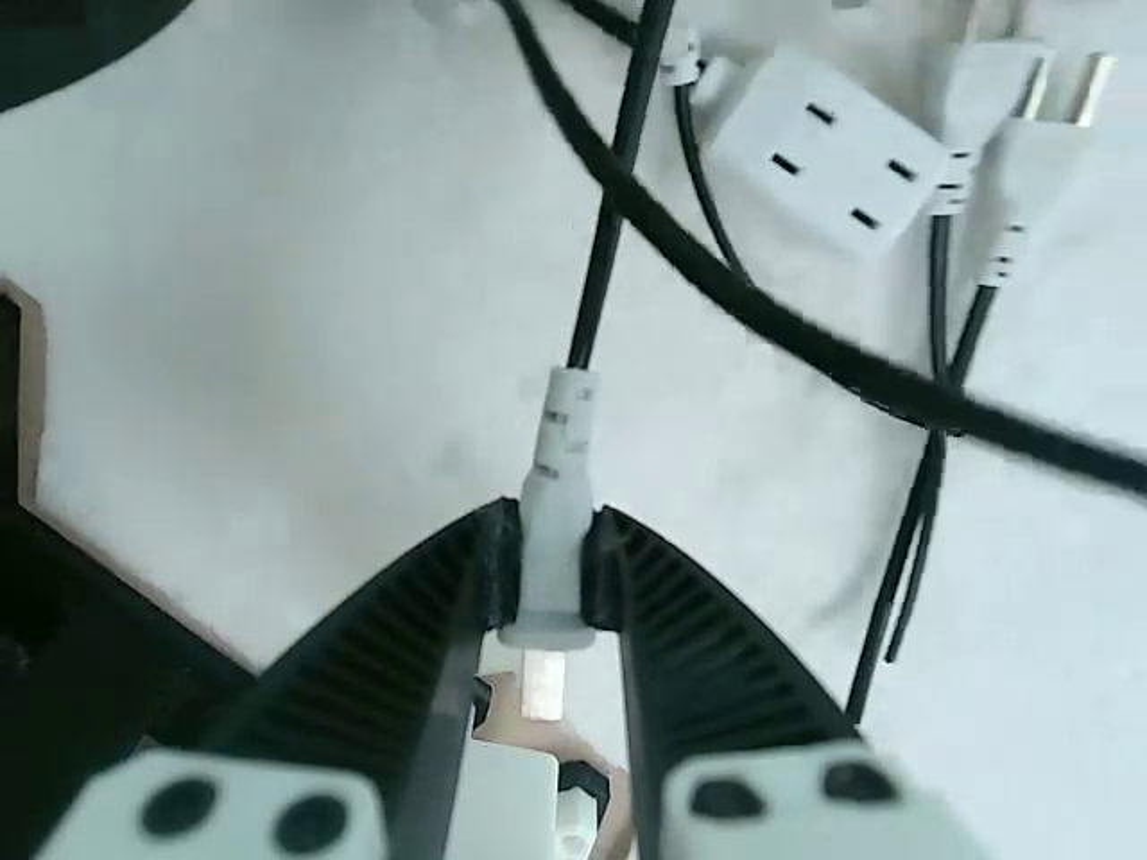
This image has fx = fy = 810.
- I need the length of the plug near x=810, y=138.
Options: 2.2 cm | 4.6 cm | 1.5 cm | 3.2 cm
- 4.6 cm
